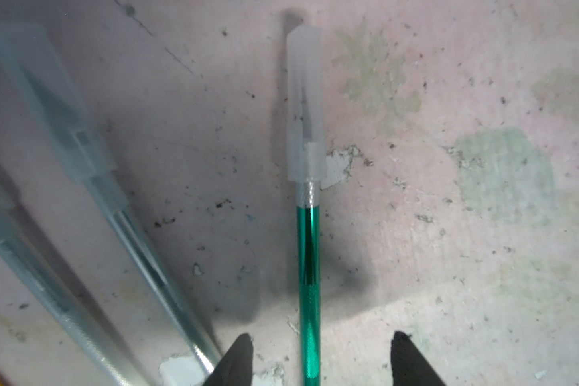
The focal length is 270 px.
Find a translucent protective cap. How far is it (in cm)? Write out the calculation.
Location: (307, 167)
Opposite edges: (288, 104), (323, 103)
Span in pixels = sqrt((323 - 288)^2 + (104 - 103)^2) = 35 px
True span: about 1.1 cm
Depth = focal length * true span / span in pixels = 270 * 1.1 / 35 = 8.5 cm
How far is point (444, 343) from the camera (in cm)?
11.3
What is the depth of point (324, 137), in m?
0.087
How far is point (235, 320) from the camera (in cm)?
9.9
